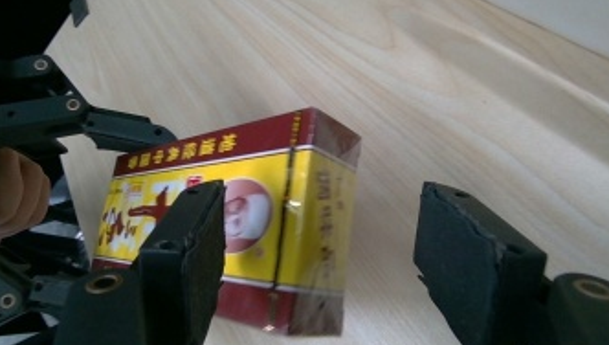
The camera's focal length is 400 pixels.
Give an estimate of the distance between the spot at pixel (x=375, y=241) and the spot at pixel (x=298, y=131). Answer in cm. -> approx. 7.8 centimeters
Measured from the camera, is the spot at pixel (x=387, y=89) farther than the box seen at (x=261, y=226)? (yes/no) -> yes
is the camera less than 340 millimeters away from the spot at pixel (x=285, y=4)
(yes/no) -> yes
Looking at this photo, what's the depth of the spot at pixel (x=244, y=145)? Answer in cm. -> approx. 12.5 centimeters
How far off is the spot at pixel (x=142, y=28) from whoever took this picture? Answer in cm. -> approx. 32.7 centimeters
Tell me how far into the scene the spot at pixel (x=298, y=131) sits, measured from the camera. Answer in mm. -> approx. 113 millimeters
